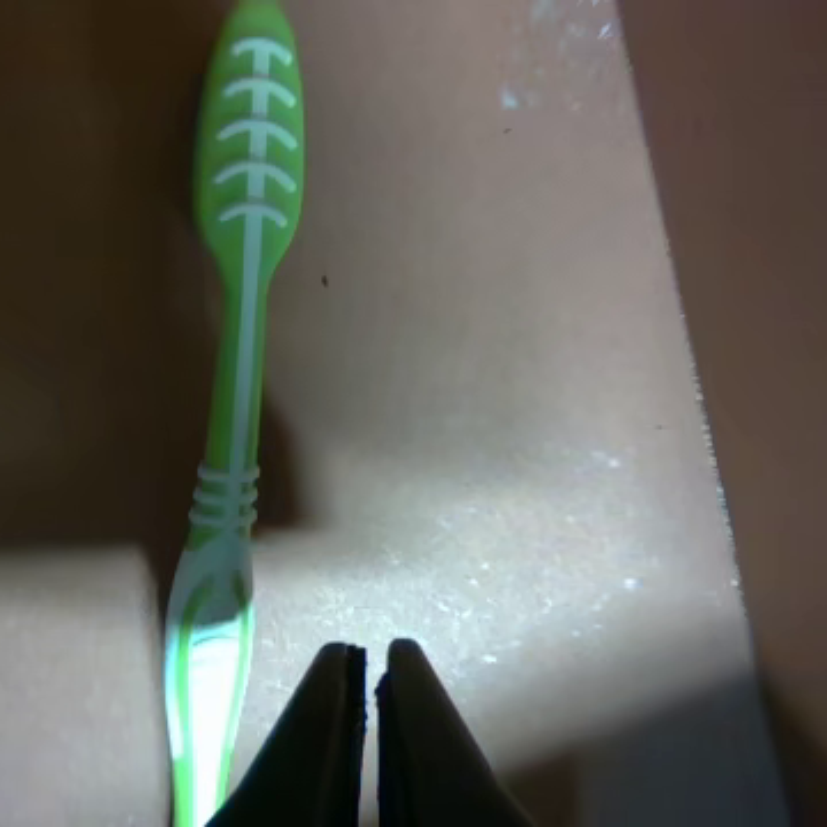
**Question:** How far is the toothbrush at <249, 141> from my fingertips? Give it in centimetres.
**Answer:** Something like 6.7 centimetres.

